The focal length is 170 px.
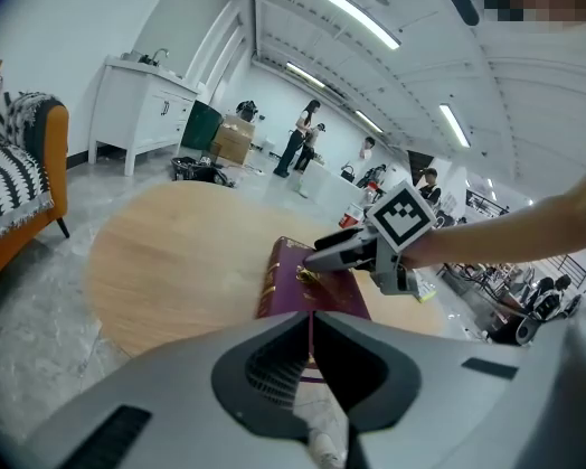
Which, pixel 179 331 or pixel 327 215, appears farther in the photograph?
pixel 327 215

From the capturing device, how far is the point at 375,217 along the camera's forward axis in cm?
19.0

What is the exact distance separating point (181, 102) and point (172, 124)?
0.237 meters

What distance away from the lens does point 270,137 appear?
4.987 metres

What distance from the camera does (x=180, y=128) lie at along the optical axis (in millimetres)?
1526

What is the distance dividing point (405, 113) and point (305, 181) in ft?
10.572

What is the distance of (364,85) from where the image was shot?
3.102 m

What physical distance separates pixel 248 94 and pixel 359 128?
144.33 inches

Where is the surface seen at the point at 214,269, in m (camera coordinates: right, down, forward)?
(-0.119, 0.052, 0.243)

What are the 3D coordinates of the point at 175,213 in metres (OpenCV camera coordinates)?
(-0.230, -0.040, 0.296)

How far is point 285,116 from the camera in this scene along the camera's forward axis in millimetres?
4683

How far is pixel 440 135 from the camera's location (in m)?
2.900

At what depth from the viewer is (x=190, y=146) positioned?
2220 millimetres

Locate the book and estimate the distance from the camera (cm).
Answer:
[292,287], 22.1 cm

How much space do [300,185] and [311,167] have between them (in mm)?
522

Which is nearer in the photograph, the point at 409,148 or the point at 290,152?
the point at 290,152

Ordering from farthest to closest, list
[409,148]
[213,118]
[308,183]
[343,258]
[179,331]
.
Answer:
[409,148], [308,183], [213,118], [343,258], [179,331]

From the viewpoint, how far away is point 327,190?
8.749 ft
